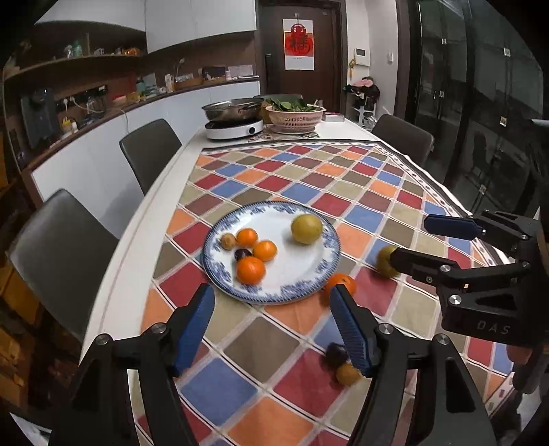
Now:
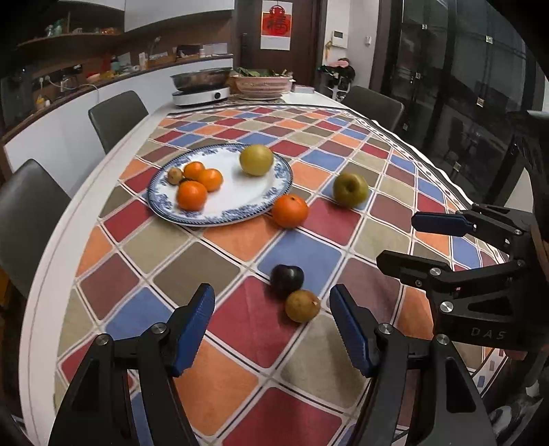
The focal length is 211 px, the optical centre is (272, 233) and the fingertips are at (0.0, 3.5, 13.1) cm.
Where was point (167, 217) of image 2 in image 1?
[229, 291]
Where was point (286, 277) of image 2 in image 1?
[337, 353]
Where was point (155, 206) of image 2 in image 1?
[215, 278]
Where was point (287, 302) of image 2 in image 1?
[337, 370]
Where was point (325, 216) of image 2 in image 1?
[369, 288]
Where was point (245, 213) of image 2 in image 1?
[302, 291]
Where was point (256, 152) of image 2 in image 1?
[308, 224]
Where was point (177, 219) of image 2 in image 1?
[240, 295]
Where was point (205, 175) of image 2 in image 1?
[260, 248]
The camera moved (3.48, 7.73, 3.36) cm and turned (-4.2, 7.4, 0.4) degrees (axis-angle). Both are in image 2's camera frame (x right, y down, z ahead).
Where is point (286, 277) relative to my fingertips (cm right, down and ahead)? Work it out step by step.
In image 1: (337, 353)
Lens distortion: too large to triangulate
Estimated depth ~ 17.2 cm
Right of the camera = (x - centre x) * depth / focal length = (286 - 272) * 17.2 / 211 = 1.1 cm
Down from the camera = (y - centre y) * depth / focal length = (277 - 233) * 17.2 / 211 = 3.6 cm
Offset = (right, down, depth) - fingertips = (1.1, 3.6, 17.2) - (0.0, 3.5, 13.1) = (1.1, 0.1, 4.1) cm
Between the fingers? no
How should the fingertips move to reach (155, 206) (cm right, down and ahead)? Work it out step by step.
In image 1: (215, 278)
Lens distortion: too large to triangulate
Estimated depth ~ 24.1 cm
Right of the camera ~ -14.9 cm
Down from the camera ~ -3.4 cm
Offset = (right, down, depth) - fingertips = (-14.9, -3.4, 24.1) - (0.0, 3.5, 13.1) = (-14.9, -6.9, 11.0) cm
Between the fingers? no
